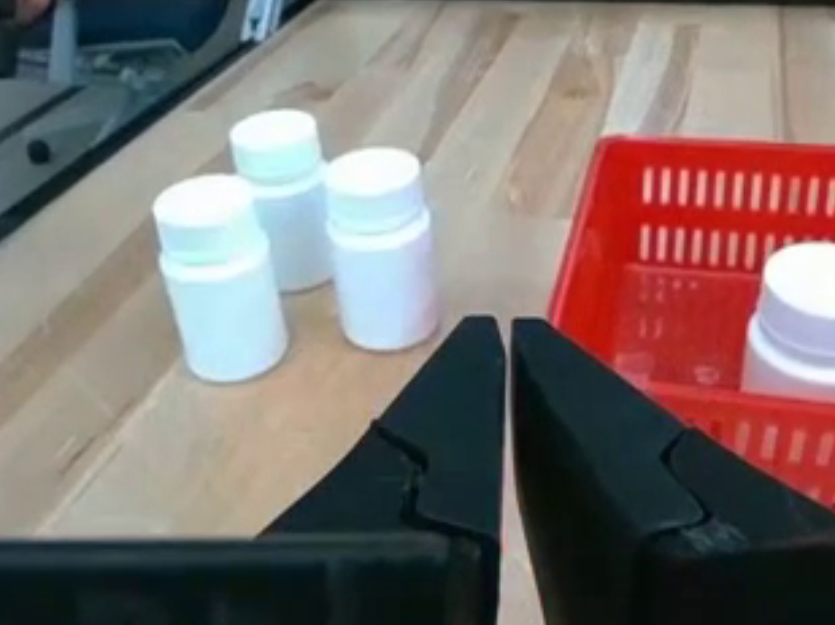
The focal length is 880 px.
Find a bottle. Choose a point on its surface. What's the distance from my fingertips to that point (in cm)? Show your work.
Where the fingertips would meet: pixel (523, 362), depth ~ 10.9 cm
Bottle: pixel (217, 271), depth ~ 31.0 cm
Forward = object depth - fingertip depth = 31.0 - 10.9 = 20.1 cm
Right of the fingertips ~ -8.8 cm
Down from the fingertips ~ 0.3 cm
Distance = sqrt(forward**2 + right**2 + down**2) = sqrt(20.1**2 + (-8.8)**2 + 0.3**2) = 21.9 cm
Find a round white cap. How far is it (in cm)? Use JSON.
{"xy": [830, 285], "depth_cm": 25.0}
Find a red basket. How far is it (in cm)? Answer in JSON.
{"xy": [693, 206], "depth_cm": 35.7}
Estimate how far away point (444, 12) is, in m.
0.705
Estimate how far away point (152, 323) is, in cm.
37.1
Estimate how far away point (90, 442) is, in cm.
31.3
